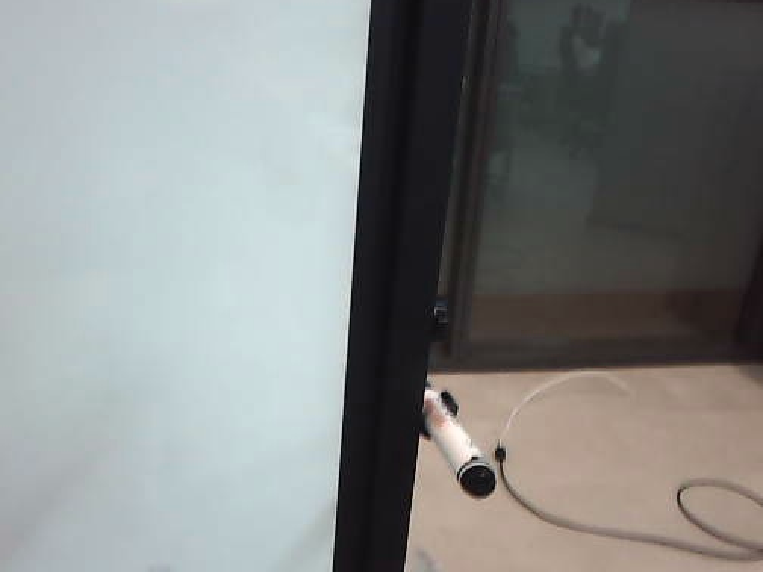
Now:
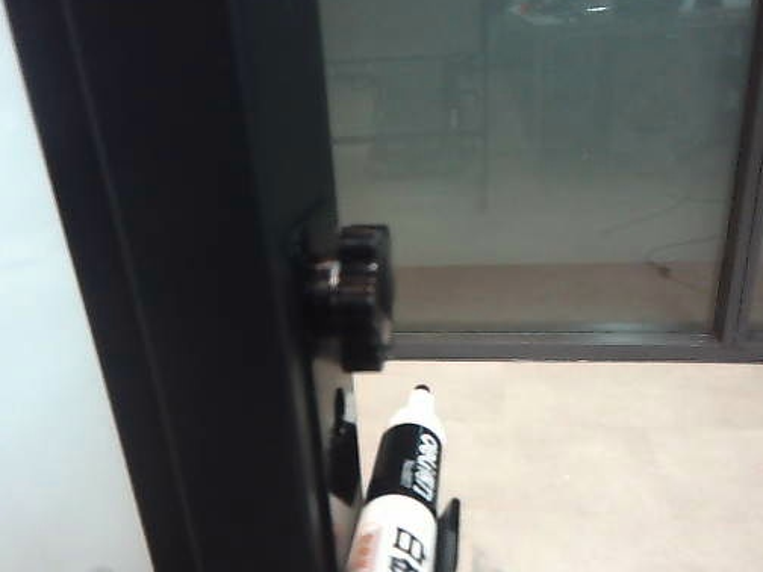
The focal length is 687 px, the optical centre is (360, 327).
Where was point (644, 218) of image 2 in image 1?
hidden
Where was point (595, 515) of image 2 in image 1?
hidden
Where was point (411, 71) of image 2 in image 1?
hidden
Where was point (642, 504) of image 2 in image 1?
hidden
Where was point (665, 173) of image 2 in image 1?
hidden
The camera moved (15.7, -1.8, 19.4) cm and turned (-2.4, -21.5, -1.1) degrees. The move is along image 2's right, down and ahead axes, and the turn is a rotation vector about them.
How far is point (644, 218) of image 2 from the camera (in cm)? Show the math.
Same point in image 1: hidden, so can't triangulate
Depth ≈ 166.7 cm
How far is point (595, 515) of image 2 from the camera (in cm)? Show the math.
Same point in image 1: hidden, so can't triangulate
Depth ≈ 131.6 cm
